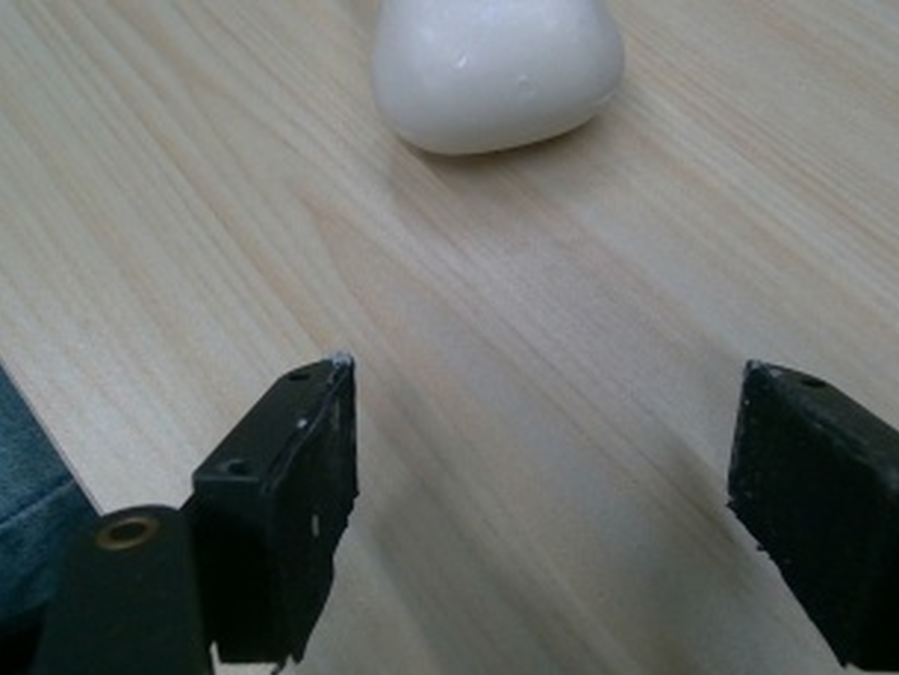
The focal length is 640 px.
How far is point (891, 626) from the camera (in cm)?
6.8
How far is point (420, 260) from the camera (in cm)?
13.6
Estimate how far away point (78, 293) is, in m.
0.135
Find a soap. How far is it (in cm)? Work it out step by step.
Position in the image: (493, 69)
Endpoints: (372, 78), (620, 78)
Apparent size = 620 - 372 = 248 px
Real size ≈ 5.0 cm
Distance from the camera = focal length * real size / apparent size = 640 * 5.0 / 248 = 12.9 cm
